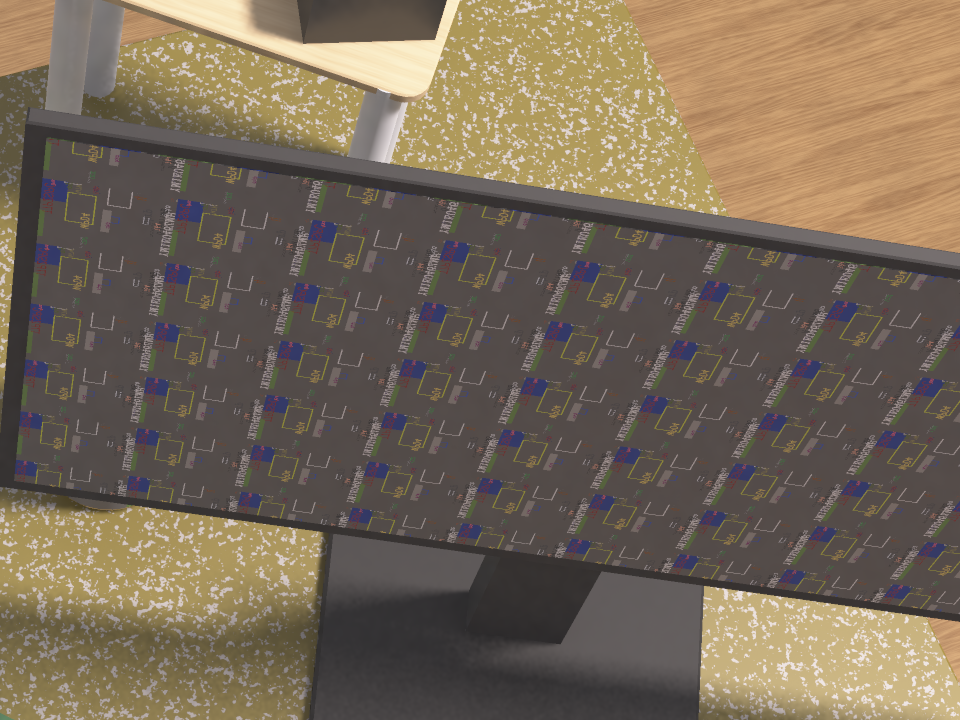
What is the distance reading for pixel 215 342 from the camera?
4.456 feet

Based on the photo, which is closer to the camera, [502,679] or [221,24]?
[221,24]

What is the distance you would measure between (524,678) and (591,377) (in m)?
0.352

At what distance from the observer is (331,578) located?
167.4 cm

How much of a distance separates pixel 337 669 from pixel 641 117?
0.428 meters

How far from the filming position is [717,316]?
1.300 meters

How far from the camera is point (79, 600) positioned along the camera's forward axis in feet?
5.419

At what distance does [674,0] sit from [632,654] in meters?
1.308

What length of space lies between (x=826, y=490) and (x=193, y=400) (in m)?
0.312

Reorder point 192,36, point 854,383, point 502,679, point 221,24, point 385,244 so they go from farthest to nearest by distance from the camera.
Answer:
point 192,36 > point 502,679 > point 221,24 > point 854,383 > point 385,244

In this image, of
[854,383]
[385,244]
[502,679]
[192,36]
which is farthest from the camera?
[192,36]

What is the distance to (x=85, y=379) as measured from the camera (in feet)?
4.601

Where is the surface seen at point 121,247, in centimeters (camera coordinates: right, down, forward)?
(-15.6, -4.9, 128.5)

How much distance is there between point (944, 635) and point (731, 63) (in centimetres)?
60.5

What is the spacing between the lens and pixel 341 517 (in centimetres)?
152.2

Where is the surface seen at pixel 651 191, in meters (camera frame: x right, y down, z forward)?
(0.107, -0.105, 1.838)

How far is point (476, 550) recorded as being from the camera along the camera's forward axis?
60.95 inches

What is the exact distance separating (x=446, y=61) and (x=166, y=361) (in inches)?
20.68

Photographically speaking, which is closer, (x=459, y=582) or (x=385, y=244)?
(x=385, y=244)

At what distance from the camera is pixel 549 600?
162.5cm

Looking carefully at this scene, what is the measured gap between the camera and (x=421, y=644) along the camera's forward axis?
1666mm

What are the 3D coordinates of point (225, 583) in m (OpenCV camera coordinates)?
(-0.144, 0.126, 1.672)
